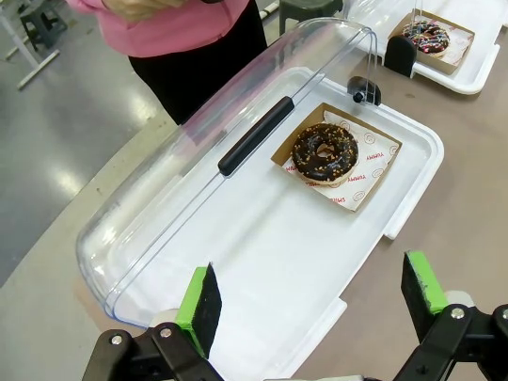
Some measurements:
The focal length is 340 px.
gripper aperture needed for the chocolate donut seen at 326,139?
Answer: The chocolate donut seen at 326,139 is roughly 0.092 metres across.
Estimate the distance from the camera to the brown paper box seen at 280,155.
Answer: The distance between the lens and the brown paper box seen at 280,155 is 0.483 metres.
